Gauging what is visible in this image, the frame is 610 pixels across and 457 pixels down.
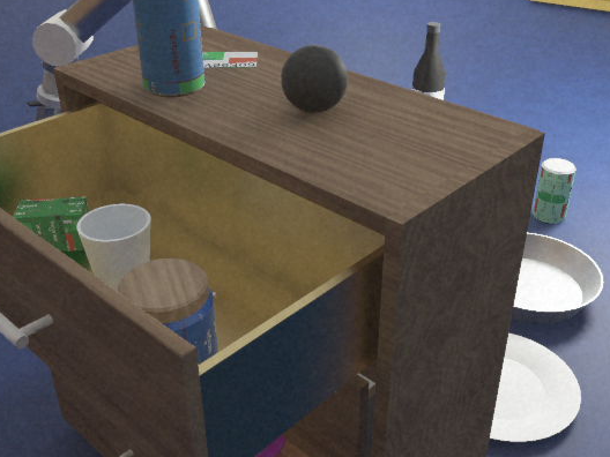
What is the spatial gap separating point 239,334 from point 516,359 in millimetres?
608

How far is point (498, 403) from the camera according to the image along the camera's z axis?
1064mm

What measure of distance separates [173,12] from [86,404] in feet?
1.672

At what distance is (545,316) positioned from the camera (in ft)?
3.922

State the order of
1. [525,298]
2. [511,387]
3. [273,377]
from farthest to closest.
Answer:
[525,298] > [511,387] > [273,377]

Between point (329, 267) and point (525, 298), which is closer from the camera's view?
point (329, 267)

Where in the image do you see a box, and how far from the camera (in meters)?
(54, 219), 0.786 meters

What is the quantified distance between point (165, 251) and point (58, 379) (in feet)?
0.976

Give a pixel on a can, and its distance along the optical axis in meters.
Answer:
(168, 30), 0.732 meters

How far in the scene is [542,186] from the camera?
4.782ft

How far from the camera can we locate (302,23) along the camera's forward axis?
8.789ft

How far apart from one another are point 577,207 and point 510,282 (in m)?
0.862

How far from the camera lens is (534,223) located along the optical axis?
58.72 inches

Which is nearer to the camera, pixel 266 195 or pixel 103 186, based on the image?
pixel 266 195

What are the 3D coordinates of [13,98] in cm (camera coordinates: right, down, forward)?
(-82.3, -36.7, 206.9)

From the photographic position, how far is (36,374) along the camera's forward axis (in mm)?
1128

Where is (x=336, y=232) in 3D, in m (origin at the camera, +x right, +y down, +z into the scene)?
(0.029, 0.004, 0.666)

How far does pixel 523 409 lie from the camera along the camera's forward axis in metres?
1.054

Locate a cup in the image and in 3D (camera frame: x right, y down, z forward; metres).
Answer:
[116,252], at (-0.177, 0.022, 0.688)

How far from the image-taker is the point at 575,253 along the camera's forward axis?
1.330 meters
